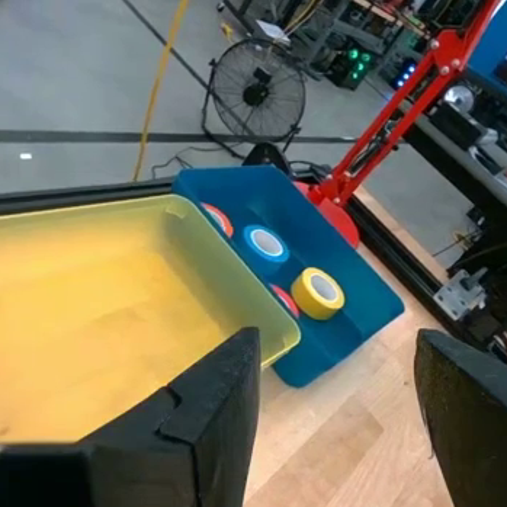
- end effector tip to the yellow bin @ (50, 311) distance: 13 inches
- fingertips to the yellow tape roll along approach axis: 16 inches
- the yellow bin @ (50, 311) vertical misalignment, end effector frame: 4 inches down
